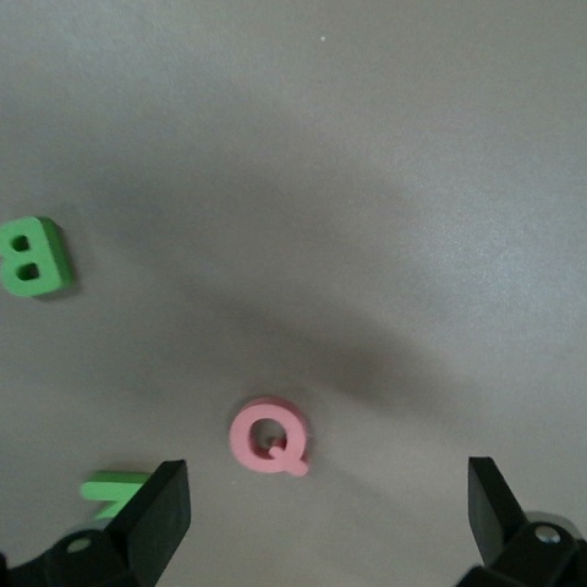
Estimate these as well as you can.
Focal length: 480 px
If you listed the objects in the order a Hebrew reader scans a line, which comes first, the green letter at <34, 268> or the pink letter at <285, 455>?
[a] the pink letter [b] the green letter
[a]
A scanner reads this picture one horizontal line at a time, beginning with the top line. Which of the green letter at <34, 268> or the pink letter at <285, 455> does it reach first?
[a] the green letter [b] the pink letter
[a]
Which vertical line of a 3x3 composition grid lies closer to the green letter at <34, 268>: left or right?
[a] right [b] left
[b]
